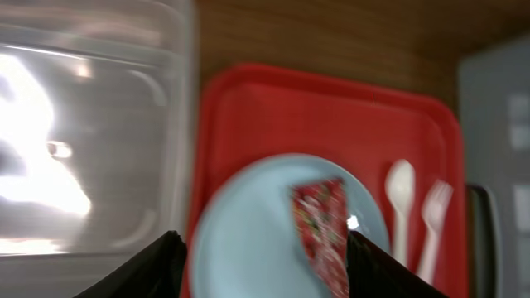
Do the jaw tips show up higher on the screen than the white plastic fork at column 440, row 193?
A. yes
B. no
B
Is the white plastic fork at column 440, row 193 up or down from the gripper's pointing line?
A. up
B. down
B
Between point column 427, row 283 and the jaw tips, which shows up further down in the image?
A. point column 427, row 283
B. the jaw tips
A
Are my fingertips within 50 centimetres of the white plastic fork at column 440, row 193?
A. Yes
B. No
A
